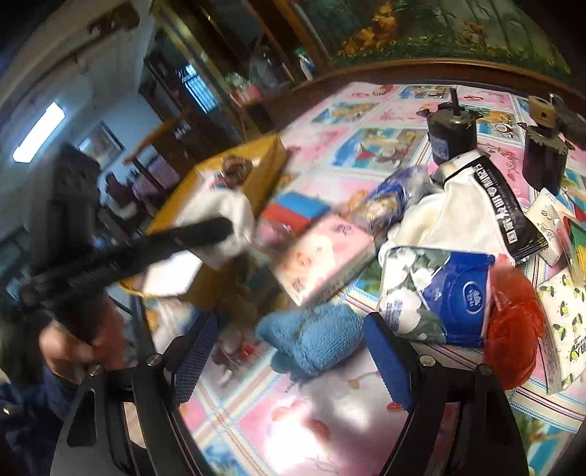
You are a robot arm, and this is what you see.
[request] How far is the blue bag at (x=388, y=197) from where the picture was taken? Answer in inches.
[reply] I'd say 6 in.
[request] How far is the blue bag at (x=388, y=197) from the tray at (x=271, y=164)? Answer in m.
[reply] ~0.22 m
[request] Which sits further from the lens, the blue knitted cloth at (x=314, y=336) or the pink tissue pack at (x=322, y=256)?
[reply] The pink tissue pack.
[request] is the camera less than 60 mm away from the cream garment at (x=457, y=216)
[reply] no
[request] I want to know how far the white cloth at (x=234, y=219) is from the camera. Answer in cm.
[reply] I'd say 16 cm.
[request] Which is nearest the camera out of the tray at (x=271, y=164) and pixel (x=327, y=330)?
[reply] Pixel (x=327, y=330) is in front.
